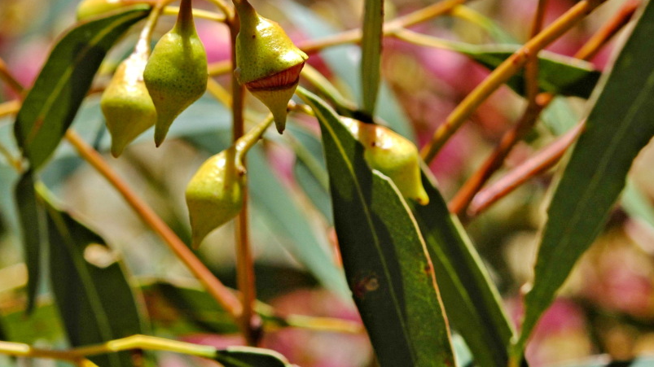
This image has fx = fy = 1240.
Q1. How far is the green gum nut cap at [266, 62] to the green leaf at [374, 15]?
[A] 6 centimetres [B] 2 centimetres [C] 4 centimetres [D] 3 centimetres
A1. C

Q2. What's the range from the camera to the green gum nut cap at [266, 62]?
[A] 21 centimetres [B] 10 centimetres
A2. A

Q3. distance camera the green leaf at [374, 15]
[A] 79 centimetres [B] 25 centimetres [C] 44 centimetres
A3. B

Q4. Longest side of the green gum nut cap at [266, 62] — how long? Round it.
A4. 2 centimetres

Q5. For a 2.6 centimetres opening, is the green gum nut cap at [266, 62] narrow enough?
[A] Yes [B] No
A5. A

